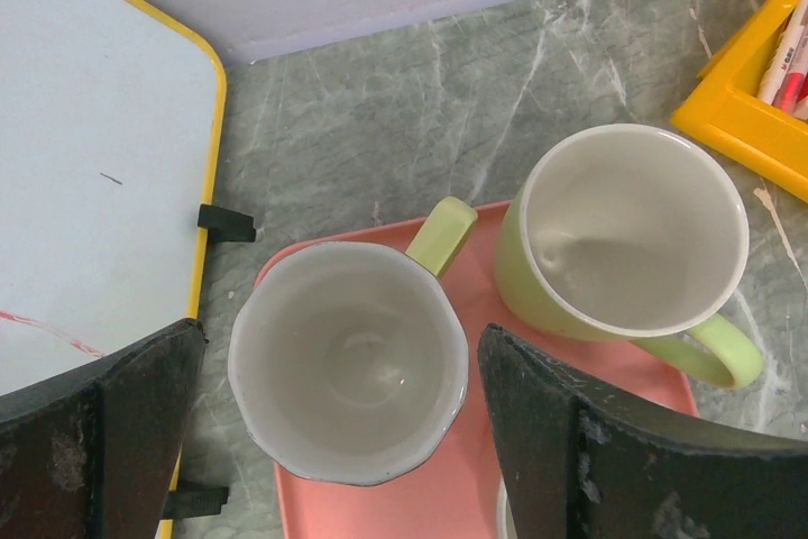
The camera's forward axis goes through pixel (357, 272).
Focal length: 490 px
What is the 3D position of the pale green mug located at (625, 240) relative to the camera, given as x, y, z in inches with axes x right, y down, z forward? (5.1, -0.6, 9.1)
